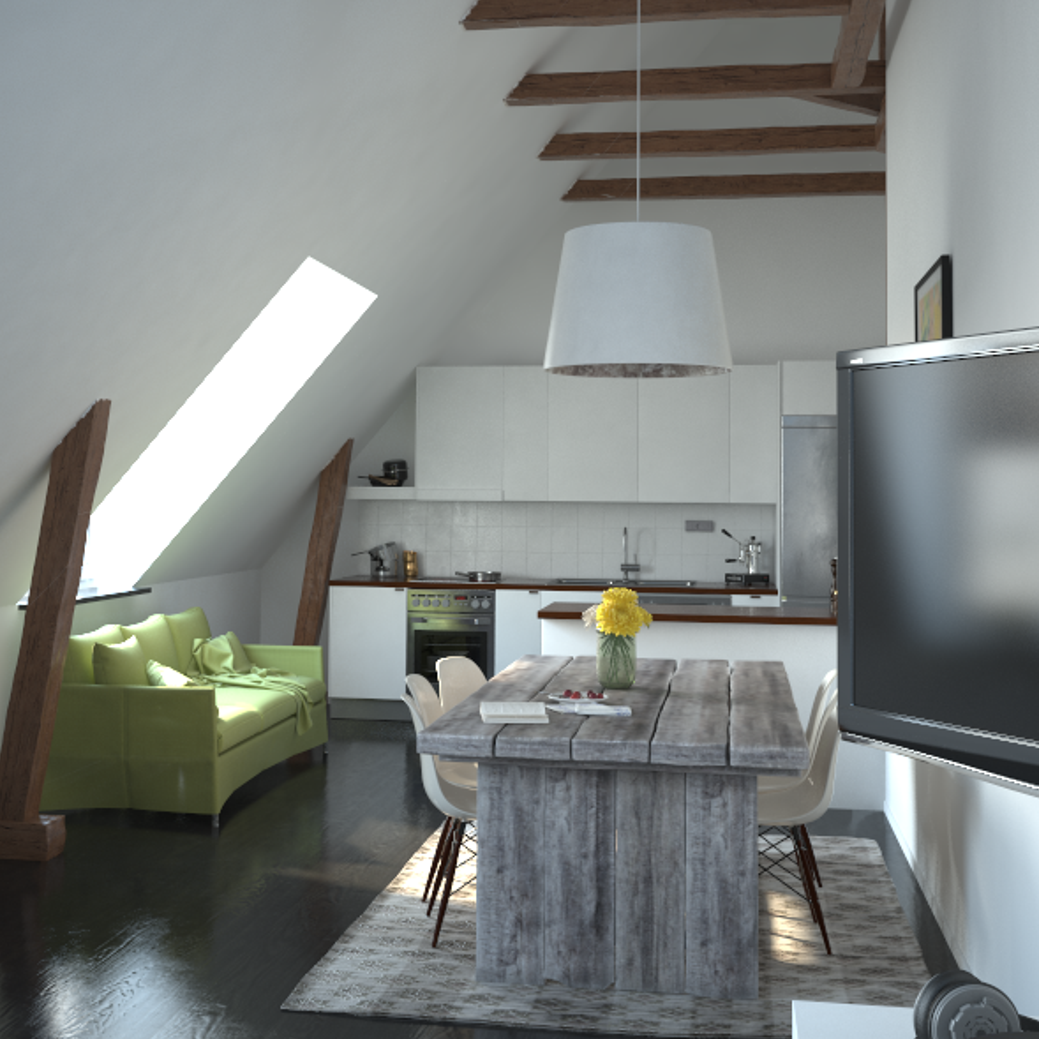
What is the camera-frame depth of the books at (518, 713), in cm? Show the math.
Opposite edges: (479, 712), (547, 713)
Actual size across the line of sight ~ 21.4 cm
Apparent size = sqrt((547 - 479)**2 + (713 - 712)**2) = 68 px
Focal length ~ 1560 px
Distance from the camera = focal length * actual size / apparent size = 1560 * 21.4 / 68 = 490.9 cm
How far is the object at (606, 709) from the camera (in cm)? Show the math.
Opposite edges: (575, 708), (632, 710)
Actual size across the line of sight ~ 18.6 cm
Apparent size = sqrt((632 - 575)**2 + (710 - 708)**2) = 57 px
Distance from the camera = focal length * actual size / apparent size = 1560 * 18.6 / 57 = 509.1 cm
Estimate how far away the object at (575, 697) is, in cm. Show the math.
Opposite edges: (547, 698), (603, 694)
Actual size across the line of sight ~ 19.5 cm
Apparent size = sqrt((603 - 547)**2 + (698 - 694)**2) = 56 px
Distance from the camera = focal length * actual size / apparent size = 1560 * 19.5 / 56 = 543.2 cm
